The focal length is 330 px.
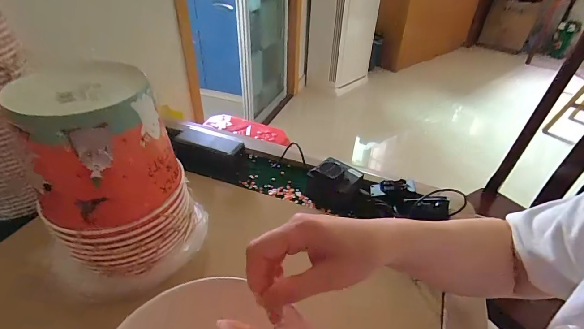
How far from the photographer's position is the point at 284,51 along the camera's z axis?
2.483 m

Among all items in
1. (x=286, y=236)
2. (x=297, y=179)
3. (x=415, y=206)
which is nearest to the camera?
(x=286, y=236)

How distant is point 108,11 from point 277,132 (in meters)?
0.814

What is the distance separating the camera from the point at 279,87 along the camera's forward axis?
2.695 m

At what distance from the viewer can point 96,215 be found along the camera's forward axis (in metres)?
0.359

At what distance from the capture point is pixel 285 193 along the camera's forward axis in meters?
0.592

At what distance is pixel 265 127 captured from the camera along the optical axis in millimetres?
1067

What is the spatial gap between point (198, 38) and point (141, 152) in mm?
2327

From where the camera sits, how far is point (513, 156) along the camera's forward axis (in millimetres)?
1100

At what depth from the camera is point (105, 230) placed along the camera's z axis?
36.9 cm

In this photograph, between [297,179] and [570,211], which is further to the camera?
[297,179]

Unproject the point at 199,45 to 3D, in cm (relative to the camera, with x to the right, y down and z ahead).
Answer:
(-68.4, -87.7, 251.3)

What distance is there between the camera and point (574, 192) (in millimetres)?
952

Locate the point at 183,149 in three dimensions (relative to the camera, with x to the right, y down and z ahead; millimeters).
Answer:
(-199, -28, 619)

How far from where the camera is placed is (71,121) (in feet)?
1.001

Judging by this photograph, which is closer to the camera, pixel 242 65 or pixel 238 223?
pixel 238 223

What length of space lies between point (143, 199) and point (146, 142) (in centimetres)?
6.7

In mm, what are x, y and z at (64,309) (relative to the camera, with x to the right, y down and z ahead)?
(-289, 184, 425)

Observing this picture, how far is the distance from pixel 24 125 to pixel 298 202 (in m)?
0.382

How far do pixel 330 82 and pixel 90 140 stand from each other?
8.869ft

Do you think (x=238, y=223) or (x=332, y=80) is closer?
(x=238, y=223)

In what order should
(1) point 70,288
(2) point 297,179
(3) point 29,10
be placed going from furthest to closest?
(3) point 29,10 > (2) point 297,179 > (1) point 70,288

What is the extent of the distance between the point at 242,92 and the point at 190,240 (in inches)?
86.57
